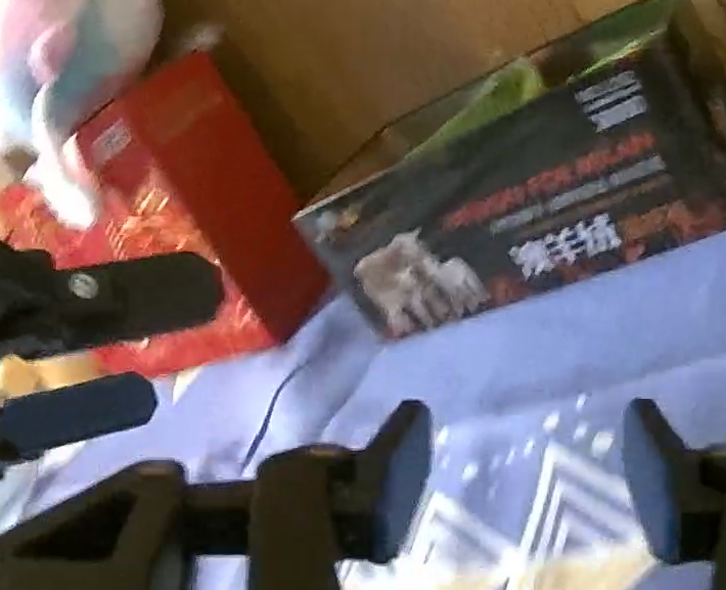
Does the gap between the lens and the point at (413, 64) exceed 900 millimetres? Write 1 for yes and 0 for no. 0
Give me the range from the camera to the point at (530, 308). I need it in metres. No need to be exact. 0.34 metres
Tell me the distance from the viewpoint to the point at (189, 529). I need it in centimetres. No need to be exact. 9 centimetres
